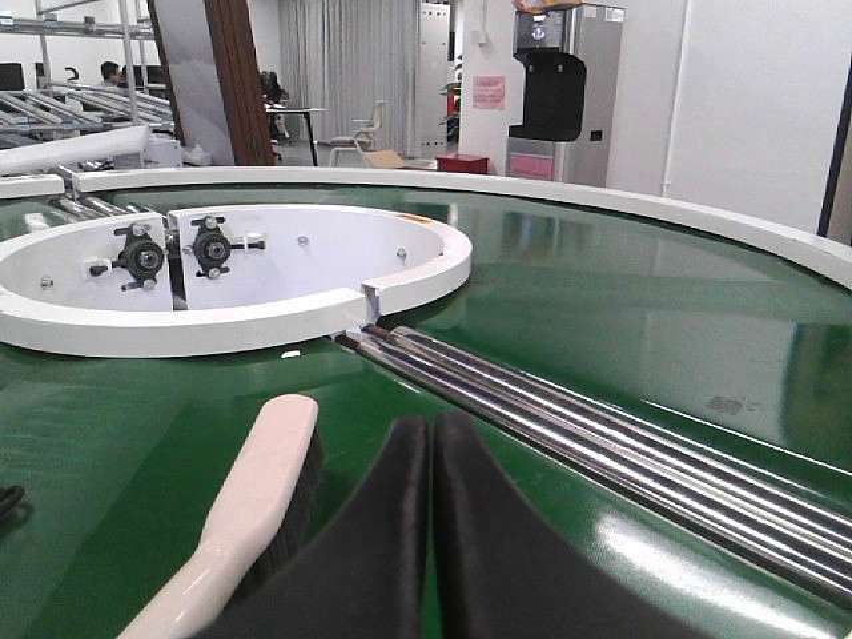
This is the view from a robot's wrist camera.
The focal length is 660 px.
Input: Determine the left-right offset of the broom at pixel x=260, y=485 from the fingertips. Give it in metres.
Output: To line the gripper up with the broom at pixel x=260, y=485, it needs to move 0.080 m to the left.
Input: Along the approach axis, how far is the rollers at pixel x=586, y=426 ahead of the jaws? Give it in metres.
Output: The gripper's remaining advance to be level with the rollers at pixel x=586, y=426 is 0.336 m.
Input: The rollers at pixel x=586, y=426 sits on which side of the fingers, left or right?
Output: To reach the rollers at pixel x=586, y=426, the hand has to go right.
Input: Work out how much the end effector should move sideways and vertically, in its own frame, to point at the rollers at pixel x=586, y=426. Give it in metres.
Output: The in-plane displacement from the gripper axis to the rollers at pixel x=586, y=426 amounts to 0.128 m to the right and 0.207 m down.
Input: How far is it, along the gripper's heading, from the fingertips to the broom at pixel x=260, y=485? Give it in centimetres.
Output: The remaining forward travel before the fingers are even with the broom at pixel x=260, y=485 is 17.1 cm.
